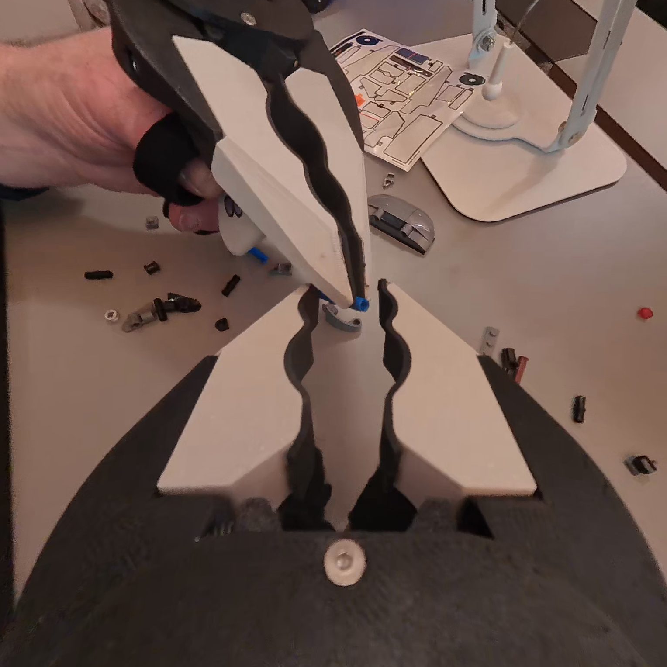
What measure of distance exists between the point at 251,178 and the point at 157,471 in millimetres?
86

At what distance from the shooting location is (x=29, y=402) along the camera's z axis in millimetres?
222

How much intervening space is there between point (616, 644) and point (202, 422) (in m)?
0.073

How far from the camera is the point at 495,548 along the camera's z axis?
2.03 inches

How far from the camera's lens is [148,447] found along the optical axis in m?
0.072

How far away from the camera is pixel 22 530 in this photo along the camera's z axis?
0.197m

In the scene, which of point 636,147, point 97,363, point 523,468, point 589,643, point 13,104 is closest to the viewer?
point 589,643

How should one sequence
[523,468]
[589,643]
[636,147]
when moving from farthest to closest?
1. [636,147]
2. [523,468]
3. [589,643]

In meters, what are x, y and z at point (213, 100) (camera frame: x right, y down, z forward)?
(-0.038, -0.075, 0.110)

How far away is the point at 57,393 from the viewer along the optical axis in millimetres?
224

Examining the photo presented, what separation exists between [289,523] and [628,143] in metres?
0.414

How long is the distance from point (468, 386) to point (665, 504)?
0.678 ft

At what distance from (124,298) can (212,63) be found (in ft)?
0.589

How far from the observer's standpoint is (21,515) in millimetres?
200

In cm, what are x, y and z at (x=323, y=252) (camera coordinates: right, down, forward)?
(-0.3, -2.7, 11.5)

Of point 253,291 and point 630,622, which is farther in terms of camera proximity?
point 253,291

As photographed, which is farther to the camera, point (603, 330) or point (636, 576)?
point (603, 330)

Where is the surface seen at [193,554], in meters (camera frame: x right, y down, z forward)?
(-0.020, 0.031, 0.052)

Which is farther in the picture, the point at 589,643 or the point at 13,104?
the point at 13,104

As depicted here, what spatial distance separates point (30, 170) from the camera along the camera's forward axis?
0.210 meters

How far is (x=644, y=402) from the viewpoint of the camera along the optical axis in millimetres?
214

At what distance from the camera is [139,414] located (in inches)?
8.62

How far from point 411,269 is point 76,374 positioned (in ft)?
0.757
